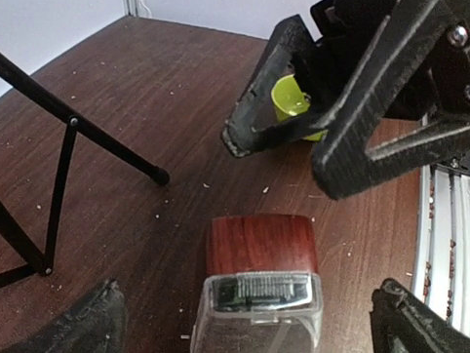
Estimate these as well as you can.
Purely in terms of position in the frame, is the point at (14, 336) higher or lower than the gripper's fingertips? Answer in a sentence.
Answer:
The point at (14, 336) is lower in the frame.
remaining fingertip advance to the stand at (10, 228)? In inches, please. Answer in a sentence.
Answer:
The along-axis distance from the fingertips to the stand at (10, 228) works out to 3.8 in.
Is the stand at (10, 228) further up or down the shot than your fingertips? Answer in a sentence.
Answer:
In the shot, the stand at (10, 228) appears further up.
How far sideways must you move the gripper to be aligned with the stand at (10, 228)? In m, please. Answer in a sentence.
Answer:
Lining my fingers up with the stand at (10, 228) takes a sideways move of 0.194 m left.
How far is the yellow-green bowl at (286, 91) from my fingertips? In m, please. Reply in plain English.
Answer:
Straight-line range from the fingertips to the yellow-green bowl at (286, 91): 0.375 m.
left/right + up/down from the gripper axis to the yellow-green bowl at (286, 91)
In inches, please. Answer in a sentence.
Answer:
Aligning the claw with the yellow-green bowl at (286, 91) in gripper coordinates takes 2.0 in right and 1.9 in down.
